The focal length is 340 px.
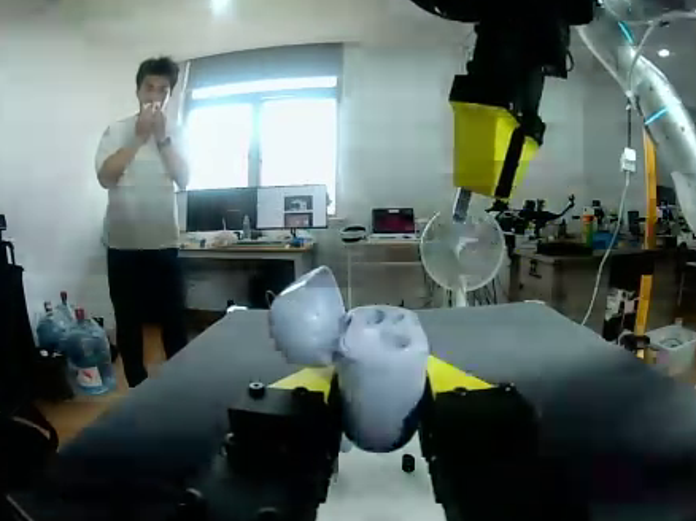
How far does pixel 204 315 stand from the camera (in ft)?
9.650

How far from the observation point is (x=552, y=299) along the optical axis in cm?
135.5

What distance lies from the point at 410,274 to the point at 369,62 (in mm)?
1973

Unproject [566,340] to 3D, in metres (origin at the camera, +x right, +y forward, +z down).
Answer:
(0.343, 0.442, 0.137)

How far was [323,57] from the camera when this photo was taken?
107.07 inches

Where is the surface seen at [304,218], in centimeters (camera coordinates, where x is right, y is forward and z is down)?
(-34.7, 261.8, -32.9)

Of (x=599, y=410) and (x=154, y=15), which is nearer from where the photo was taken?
(x=599, y=410)

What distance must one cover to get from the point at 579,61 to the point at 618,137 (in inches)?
36.04

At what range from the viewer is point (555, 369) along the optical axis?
361mm

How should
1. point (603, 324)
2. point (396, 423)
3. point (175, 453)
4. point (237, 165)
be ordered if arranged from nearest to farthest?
point (396, 423)
point (175, 453)
point (603, 324)
point (237, 165)

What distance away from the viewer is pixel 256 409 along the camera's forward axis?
78 mm

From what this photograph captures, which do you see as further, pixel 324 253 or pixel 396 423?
pixel 324 253

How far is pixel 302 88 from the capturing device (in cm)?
282.6

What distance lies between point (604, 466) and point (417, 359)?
0.826ft

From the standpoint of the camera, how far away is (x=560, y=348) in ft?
1.377

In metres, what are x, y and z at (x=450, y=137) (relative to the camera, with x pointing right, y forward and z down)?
(0.913, 2.762, -1.103)

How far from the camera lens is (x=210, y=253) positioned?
2190mm

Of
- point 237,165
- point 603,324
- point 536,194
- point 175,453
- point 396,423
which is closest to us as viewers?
point 396,423

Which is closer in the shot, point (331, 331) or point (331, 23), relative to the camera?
point (331, 331)

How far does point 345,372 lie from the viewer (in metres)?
0.092

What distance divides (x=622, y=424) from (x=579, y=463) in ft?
0.259

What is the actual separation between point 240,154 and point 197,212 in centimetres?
74.1

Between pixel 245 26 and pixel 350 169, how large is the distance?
1.619m
